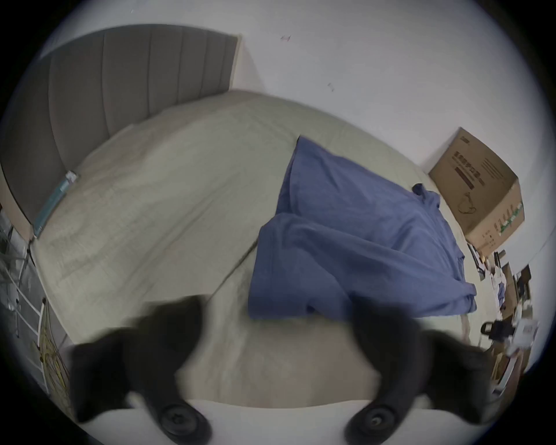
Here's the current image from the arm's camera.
Prompt: Pick the nearer of pixel (279, 346) and pixel (185, 208). Tell me briefly.
Response: Pixel (279, 346) is closer to the camera.

Prompt: In three-dimensional space, how far apart are pixel (185, 208) and pixel (329, 118)? Tell me briefly.
Response: That's roughly 841mm.

Prompt: What's the depth to pixel (329, 118)? Tell me briefly.
Response: Roughly 716mm from the viewpoint.

Prompt: What's the camera's distance to pixel (396, 275)? Tell me briefly.
Response: The depth is 180mm.

